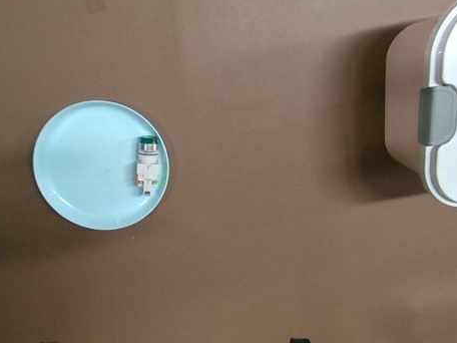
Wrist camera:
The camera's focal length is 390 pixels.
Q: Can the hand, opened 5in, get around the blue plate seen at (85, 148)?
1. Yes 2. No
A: 2
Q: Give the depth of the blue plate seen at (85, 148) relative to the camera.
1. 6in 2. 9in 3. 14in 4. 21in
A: 4
